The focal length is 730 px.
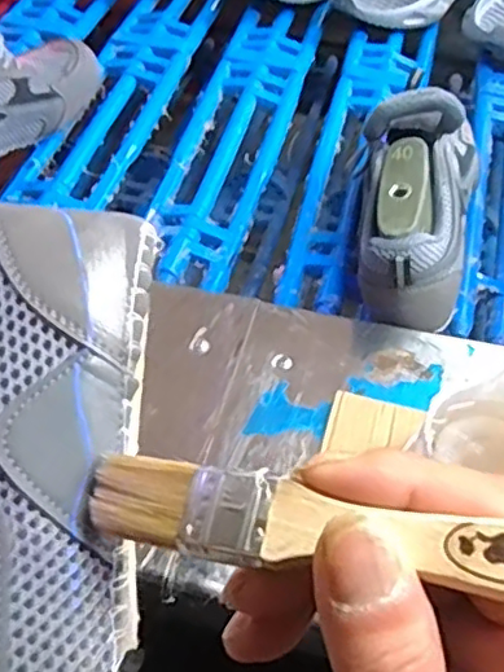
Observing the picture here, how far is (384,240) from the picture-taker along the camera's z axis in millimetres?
518

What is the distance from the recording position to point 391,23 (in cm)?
86.3

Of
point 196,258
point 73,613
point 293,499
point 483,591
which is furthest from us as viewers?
point 196,258

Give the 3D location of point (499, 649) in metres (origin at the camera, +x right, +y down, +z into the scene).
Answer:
(0.060, 0.076, 0.175)

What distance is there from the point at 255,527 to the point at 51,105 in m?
0.631

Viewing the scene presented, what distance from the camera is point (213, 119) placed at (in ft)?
2.628

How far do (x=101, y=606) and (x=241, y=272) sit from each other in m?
0.767

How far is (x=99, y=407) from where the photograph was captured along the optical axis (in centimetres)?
23.6

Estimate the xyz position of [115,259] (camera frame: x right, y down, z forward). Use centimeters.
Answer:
(-4.6, -2.6, 25.1)

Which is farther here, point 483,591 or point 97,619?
point 97,619

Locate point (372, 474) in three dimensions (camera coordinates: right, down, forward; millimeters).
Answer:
(31, 36, 186)

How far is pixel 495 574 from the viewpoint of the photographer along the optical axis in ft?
0.536

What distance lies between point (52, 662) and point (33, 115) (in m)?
0.613

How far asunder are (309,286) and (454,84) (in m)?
0.733

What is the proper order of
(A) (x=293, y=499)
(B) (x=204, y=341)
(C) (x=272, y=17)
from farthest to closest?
(C) (x=272, y=17), (B) (x=204, y=341), (A) (x=293, y=499)

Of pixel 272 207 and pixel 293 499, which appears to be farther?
pixel 272 207

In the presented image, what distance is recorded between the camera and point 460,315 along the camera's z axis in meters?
0.584

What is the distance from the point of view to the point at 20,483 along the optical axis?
0.722 ft

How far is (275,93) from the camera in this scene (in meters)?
0.815

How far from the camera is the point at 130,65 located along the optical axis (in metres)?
0.840

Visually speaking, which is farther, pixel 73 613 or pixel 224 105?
pixel 224 105

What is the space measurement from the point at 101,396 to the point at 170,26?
0.781 meters

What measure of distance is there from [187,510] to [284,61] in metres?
0.750
